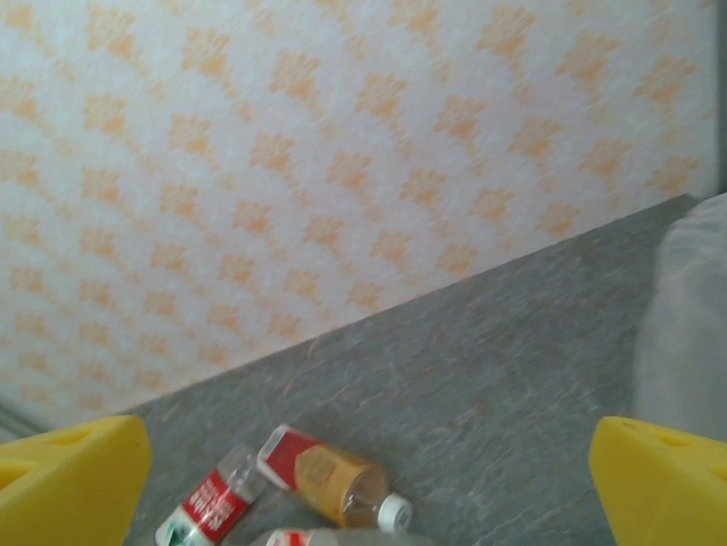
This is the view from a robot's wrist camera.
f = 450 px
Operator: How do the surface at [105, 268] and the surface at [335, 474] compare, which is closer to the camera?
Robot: The surface at [335, 474]
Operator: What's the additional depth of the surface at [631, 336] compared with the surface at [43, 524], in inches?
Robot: About 15.4 inches
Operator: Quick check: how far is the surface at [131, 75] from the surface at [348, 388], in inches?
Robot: About 17.7 inches
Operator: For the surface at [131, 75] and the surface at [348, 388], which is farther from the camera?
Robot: The surface at [348, 388]
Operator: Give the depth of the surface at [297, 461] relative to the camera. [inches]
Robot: About 18.2 inches
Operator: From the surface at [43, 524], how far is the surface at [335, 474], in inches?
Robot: About 15.7 inches
